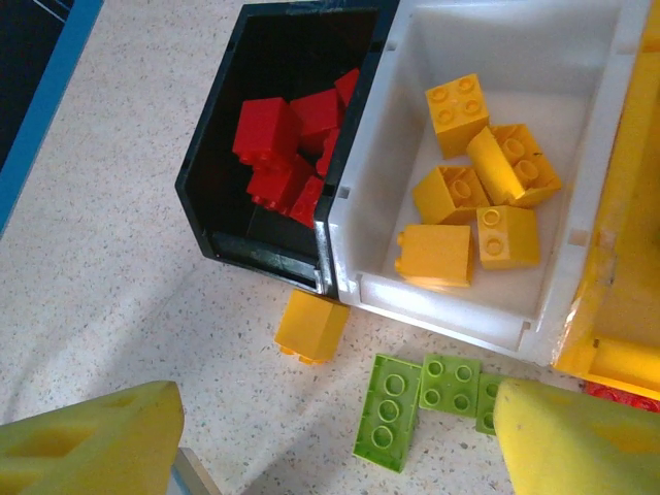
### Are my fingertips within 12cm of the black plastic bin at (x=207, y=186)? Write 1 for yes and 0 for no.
0

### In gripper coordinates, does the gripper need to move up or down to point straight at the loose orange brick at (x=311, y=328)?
down

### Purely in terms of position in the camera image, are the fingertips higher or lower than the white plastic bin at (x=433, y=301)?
lower

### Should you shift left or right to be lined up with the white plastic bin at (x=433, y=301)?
right

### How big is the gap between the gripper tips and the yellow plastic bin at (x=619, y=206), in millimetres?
144

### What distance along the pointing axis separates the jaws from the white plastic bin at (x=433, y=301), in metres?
0.12

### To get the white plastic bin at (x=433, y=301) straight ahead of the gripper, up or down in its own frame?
down

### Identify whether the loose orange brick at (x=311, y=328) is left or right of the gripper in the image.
left

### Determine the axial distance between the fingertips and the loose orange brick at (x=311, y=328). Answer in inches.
6

